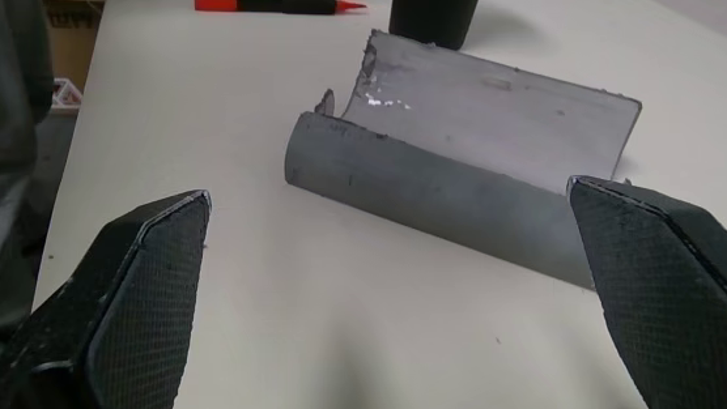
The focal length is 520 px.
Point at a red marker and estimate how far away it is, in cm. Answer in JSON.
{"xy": [290, 4], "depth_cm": 41.7}
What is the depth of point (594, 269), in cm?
9.3
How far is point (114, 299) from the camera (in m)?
0.062
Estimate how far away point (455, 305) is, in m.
0.201
